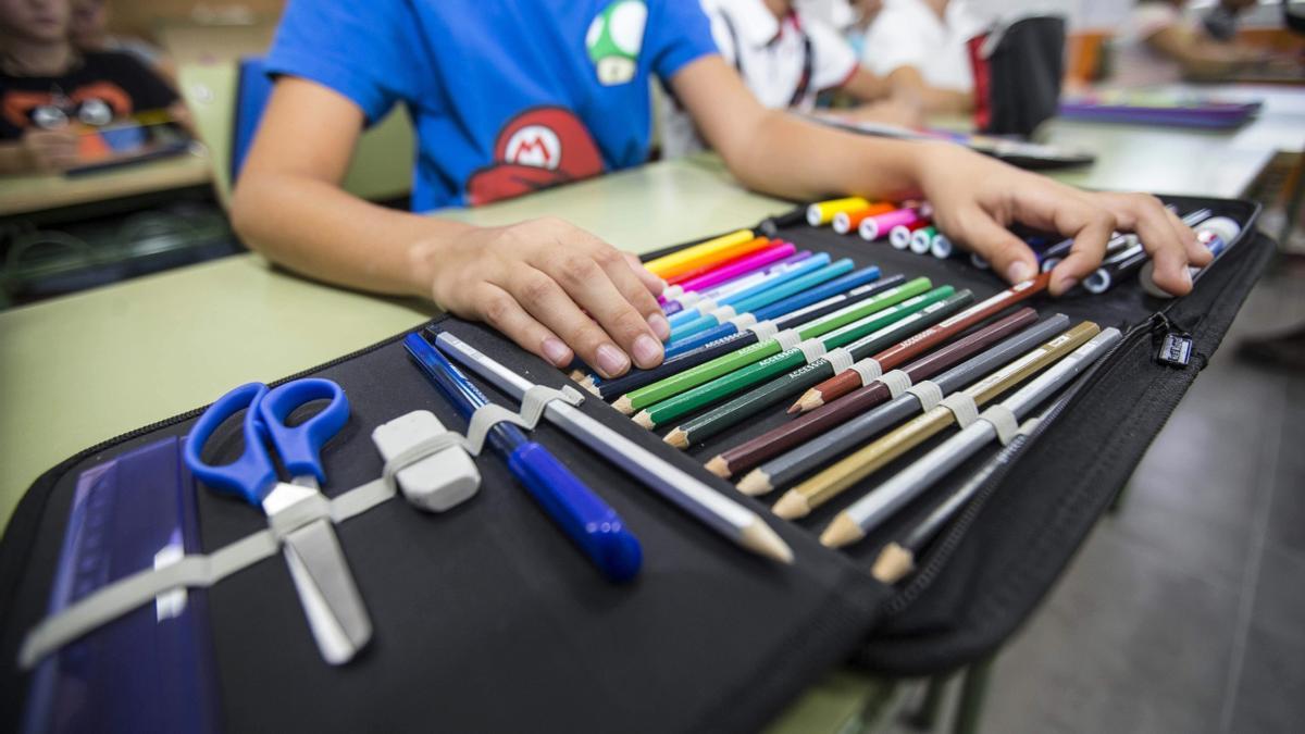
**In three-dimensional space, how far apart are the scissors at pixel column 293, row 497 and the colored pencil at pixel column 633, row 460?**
11.6 centimeters

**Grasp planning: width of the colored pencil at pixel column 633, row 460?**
0.9 centimeters

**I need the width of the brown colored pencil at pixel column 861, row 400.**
0.8 centimeters

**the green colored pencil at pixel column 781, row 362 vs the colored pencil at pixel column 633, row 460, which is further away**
The green colored pencil

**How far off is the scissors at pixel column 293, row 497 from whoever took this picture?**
23.4 centimeters

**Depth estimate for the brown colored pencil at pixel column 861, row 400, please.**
27.1 centimeters

